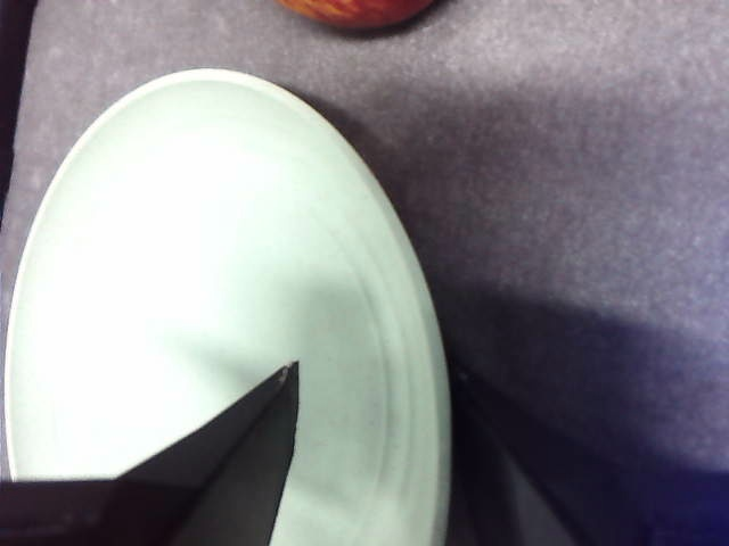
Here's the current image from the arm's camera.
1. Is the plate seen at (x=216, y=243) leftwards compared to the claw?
Yep
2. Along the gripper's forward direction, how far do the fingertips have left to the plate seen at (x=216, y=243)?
Close to 5.9 cm.
